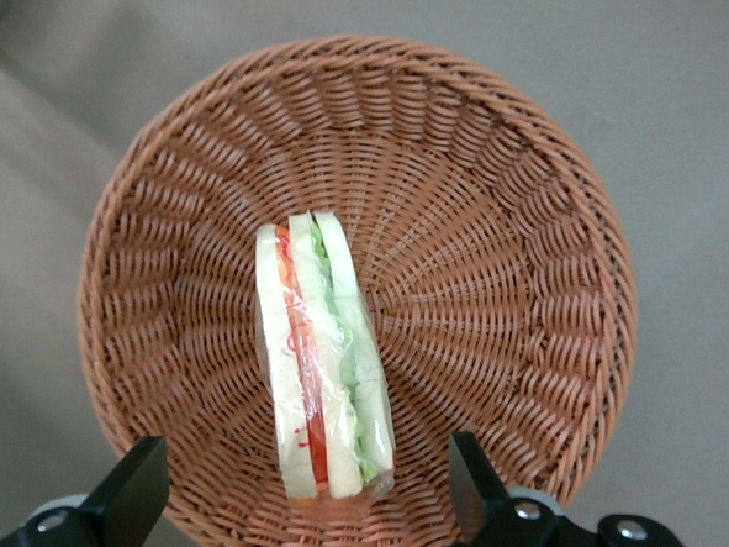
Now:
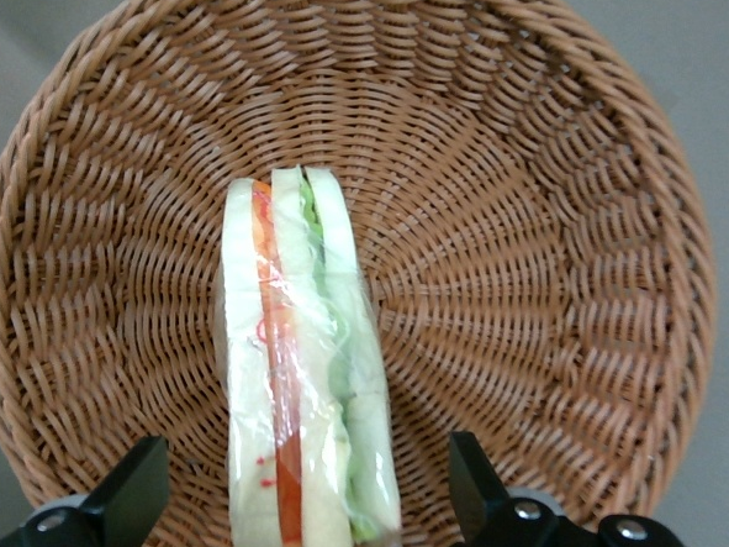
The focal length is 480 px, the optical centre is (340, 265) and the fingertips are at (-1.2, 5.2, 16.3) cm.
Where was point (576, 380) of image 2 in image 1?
[543, 360]
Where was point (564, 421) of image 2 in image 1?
[535, 394]
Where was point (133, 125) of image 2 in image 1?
[181, 190]
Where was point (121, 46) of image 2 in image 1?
[170, 137]
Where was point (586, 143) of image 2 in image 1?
[530, 176]
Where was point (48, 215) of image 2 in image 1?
[125, 266]
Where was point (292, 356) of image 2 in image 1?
[313, 359]
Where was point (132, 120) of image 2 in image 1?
[180, 187]
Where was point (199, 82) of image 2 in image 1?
[227, 152]
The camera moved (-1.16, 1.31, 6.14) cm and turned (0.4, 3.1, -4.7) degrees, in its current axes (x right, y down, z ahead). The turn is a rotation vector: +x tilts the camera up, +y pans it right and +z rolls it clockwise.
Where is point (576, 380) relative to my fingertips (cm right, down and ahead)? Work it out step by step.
Match in image 1: (543, 360)
Lens distortion: small
Without the rotation = (543, 360) rotated by (-0.4, -3.1, 4.7) degrees = (505, 376)
Shift in x = 505 - 576 = -71 px
Pixels from centre = 505 - 340 = 165 px
Depth = (focal length * move right - pixels from centre * move ahead) / shift = (480 * (-1.16) - 165 * 6.14) / (-71) = (-556.8 - 1013.1) / (-71) = -1569.9 / (-71) = 22.1 cm
Right of the camera ~ 11.0 cm
Down from the camera ~ 5.4 cm
From the fingertips = (right, down, depth) - fingertips = (11.0, 5.4, 22.1) - (-1.2, 5.2, 16.3) = (12.2, 0.2, 5.8) cm
If I closed now, would that point be between the fingertips? no
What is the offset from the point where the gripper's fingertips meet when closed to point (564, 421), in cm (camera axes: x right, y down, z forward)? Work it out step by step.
Match in image 1: (535, 394)
Lens distortion: small
Without the rotation = (535, 394) rotated by (-0.4, -3.1, 4.7) degrees = (495, 409)
Shift in x = 495 - 564 = -69 px
Pixels from centre = 495 - 340 = 155 px
Depth = (focal length * move right - pixels from centre * move ahead) / shift = (480 * (-1.16) - 155 * 6.14) / (-69) = (-556.8 - 951.7) / (-69) = -1508.5 / (-69) = 21.9 cm
Right of the camera = (x - centre x) * depth / focal length = (564 - 340) * 21.9 / 480 = 10.2 cm
Down from the camera = (y - centre y) * depth / focal length = (421 - 265) * 21.9 / 480 = 7.1 cm
From the fingertips = (right, down, depth) - fingertips = (10.2, 7.1, 21.9) - (-1.2, 5.2, 16.3) = (11.4, 1.9, 5.6) cm
If I closed now, would that point be between the fingertips? no
